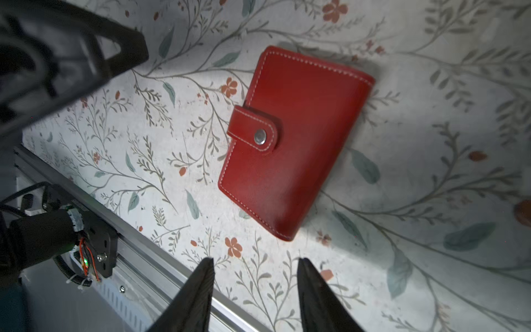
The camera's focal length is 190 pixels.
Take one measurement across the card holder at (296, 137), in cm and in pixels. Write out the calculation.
Physical size ≈ 7.5 cm
Opposite edges: (233, 111), (334, 162)
Size in the image = √((334 − 233)² + (162 − 111)²) = 113 px
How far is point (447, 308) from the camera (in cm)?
10.6
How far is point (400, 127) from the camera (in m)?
0.109
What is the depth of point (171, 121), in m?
0.189
